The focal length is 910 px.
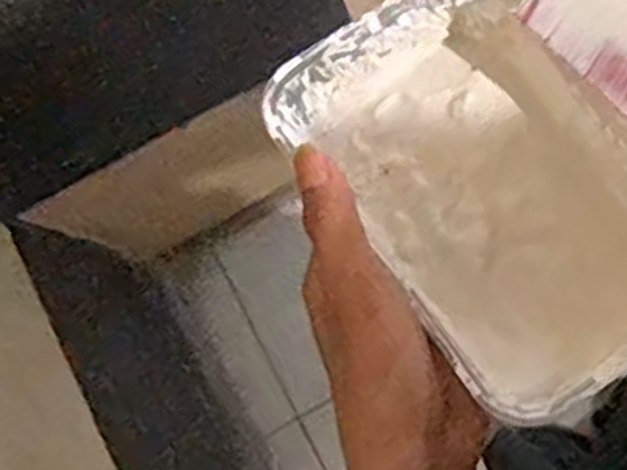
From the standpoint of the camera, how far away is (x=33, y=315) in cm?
89.5

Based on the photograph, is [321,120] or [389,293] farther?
[321,120]

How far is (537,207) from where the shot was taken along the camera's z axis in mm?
370

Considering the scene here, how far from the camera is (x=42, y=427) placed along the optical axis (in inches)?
32.16

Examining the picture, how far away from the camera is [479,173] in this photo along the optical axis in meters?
0.38

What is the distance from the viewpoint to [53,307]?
36.72 inches

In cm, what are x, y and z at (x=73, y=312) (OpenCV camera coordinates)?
(-23.5, 7.4, 95.3)

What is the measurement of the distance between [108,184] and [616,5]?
764 millimetres

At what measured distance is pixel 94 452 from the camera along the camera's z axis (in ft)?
2.90

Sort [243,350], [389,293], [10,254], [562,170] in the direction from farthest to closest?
[243,350] → [10,254] → [562,170] → [389,293]

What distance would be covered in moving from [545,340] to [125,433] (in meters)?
0.67

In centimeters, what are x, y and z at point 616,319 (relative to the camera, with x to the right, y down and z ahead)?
(12.1, 3.4, 35.6)

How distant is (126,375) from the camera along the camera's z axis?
3.205 feet

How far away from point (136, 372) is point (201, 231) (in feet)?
0.59

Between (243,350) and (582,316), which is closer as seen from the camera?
(582,316)

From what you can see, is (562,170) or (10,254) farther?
(10,254)

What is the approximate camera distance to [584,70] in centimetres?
35.0

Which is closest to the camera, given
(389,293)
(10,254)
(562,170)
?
(389,293)

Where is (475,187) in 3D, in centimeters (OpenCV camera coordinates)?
(6.9, -2.0, 38.1)

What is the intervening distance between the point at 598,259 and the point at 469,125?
0.08 meters

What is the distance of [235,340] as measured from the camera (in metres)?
1.07

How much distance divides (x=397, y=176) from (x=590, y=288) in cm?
9.4

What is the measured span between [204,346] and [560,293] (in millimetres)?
734
